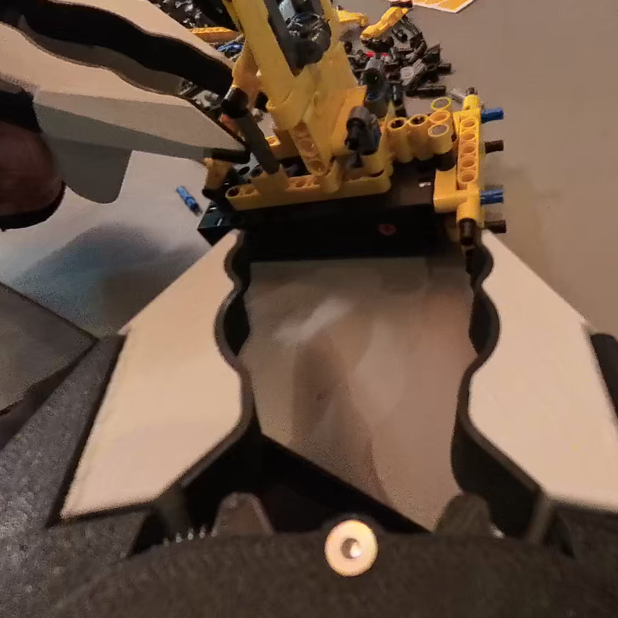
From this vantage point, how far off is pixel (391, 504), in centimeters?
13 cm
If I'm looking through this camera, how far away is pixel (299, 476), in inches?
6 in
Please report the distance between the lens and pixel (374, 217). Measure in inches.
6 in
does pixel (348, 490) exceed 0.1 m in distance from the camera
Yes
